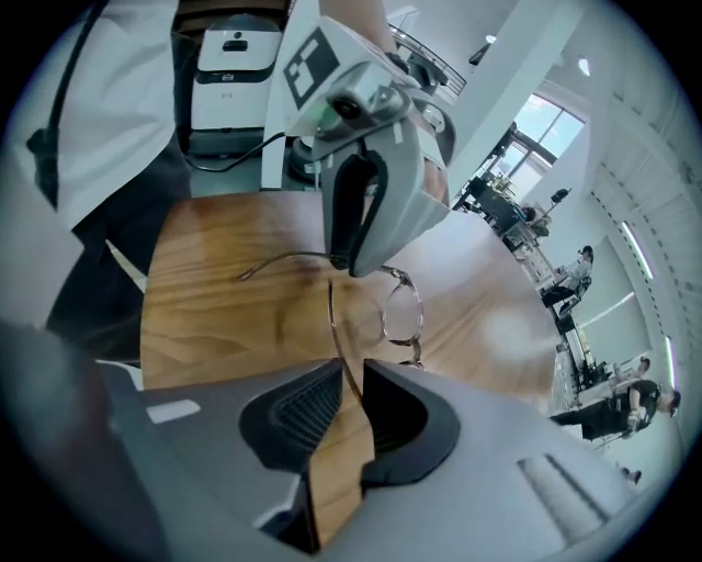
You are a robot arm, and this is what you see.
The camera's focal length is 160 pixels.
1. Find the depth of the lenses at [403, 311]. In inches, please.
approximately 7.2 inches
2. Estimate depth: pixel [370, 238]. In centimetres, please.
approximately 10.2 centimetres
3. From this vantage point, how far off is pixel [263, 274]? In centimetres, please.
approximately 14.9 centimetres
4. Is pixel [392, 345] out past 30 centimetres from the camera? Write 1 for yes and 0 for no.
0
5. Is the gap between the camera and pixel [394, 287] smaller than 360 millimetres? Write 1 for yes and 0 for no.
1
